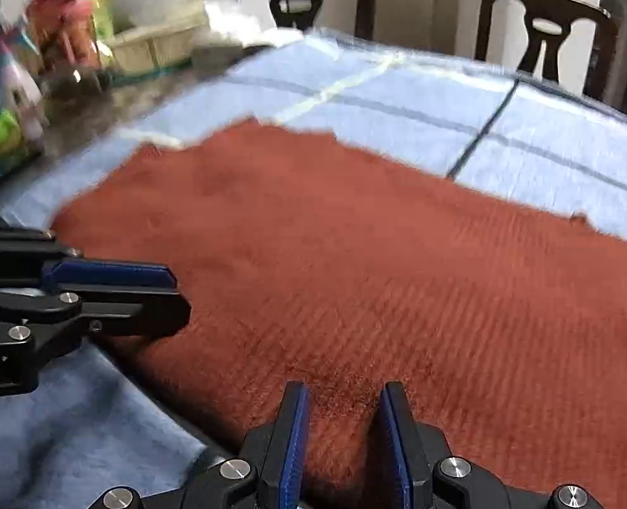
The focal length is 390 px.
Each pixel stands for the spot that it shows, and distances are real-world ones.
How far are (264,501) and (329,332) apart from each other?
0.08 m

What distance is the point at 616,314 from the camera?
14.2cm

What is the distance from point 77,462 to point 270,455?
0.330ft

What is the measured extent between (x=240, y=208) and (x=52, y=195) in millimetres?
205

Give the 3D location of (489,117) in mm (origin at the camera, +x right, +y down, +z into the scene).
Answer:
(169, -140, 339)

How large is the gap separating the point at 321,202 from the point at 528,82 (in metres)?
0.39

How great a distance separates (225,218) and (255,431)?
13.0cm

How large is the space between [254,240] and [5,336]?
12.3 centimetres

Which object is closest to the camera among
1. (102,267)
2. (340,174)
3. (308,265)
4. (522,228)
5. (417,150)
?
(102,267)

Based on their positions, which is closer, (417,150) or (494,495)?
(494,495)

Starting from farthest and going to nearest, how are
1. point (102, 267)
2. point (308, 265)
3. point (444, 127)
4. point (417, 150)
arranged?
point (444, 127)
point (417, 150)
point (308, 265)
point (102, 267)

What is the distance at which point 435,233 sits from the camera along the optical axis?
0.19 meters

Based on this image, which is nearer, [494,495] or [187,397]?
[494,495]

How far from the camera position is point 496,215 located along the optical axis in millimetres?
208

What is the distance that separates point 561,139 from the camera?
12.04 inches

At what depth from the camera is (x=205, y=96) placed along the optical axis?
0.41 metres

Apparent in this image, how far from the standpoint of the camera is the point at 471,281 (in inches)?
6.31

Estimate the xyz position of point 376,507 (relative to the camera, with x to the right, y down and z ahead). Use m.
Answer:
(0.018, 0.076, 0.099)

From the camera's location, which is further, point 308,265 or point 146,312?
point 308,265

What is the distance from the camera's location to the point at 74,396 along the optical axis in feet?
0.47

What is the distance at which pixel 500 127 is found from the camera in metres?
0.32

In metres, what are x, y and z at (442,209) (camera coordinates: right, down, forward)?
(0.073, -0.026, 0.211)

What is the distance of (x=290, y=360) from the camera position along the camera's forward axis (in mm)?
135
